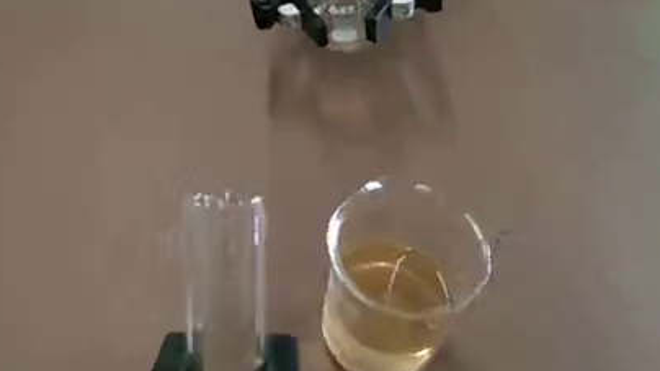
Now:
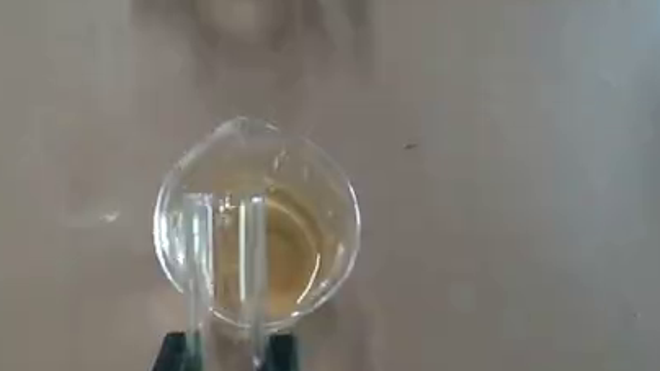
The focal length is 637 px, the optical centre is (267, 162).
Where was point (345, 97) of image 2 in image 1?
[445, 180]
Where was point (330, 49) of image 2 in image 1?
[429, 145]
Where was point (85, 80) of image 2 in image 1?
[231, 165]
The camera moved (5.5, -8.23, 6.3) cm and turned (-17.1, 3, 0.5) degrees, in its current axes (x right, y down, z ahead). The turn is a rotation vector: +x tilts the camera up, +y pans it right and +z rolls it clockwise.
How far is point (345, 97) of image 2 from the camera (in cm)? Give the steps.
Match in image 1: (445, 180)
Lens distortion: small
With the camera's turn undone = (445, 180) rotated by (17.1, -3, -0.5) degrees = (415, -15)
Shift in y = -15 - 97 = -112 px
Pixels from centre = -15 - 162 = -177 px
Depth = (focal length × move down - pixels from centre × move ahead) / shift = (637 × (-8.23) - (-177) × 6.3) / (-112) = (-5242.51 - (-1115.1)) / (-112) = -4127.41 / (-112) = 36.9 cm
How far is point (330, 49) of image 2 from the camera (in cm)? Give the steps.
Match in image 1: (429, 145)
Lens distortion: small
With the camera's turn undone = (429, 145) rotated by (17.1, -3, -0.5) degrees = (401, -53)
Shift in y = -53 - 49 = -102 px
Pixels from centre = -53 - 162 = -215 px
Depth = (focal length × move down - pixels from centre × move ahead) / shift = (637 × (-8.23) - (-215) × 6.3) / (-102) = (-5242.51 - (-1354.5)) / (-102) = -3888.01 / (-102) = 38.1 cm
